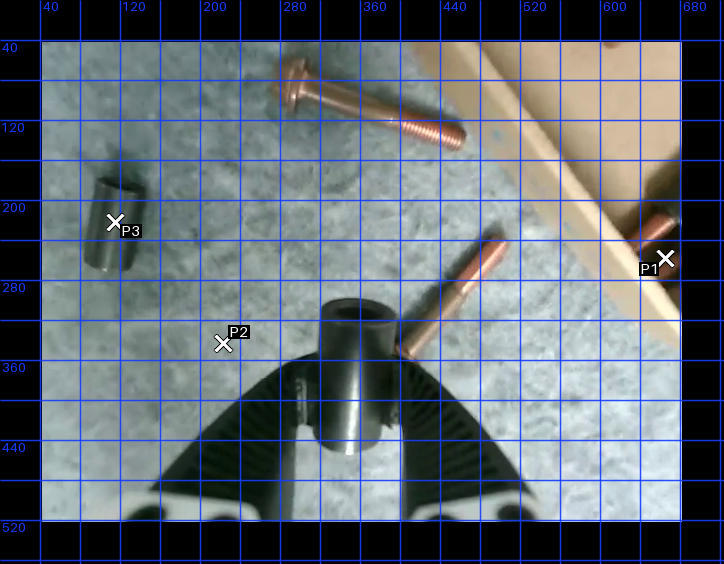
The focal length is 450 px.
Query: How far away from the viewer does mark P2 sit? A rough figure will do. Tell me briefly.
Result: Approximately 206 mm.
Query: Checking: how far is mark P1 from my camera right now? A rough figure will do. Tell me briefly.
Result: Roughly 188 mm.
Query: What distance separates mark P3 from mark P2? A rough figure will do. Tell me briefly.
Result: roughly 67 mm
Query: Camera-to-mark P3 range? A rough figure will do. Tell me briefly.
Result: 176 mm or so.
